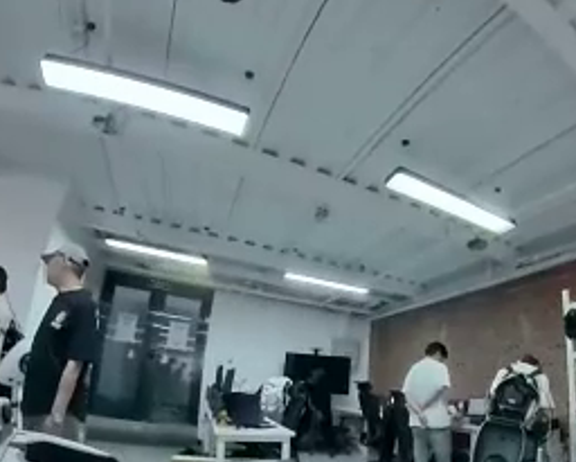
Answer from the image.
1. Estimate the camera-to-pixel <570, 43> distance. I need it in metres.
1.24 m
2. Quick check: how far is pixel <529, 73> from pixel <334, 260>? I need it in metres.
3.60 m
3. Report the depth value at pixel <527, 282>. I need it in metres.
3.23 m
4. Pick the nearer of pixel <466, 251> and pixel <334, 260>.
pixel <466, 251>
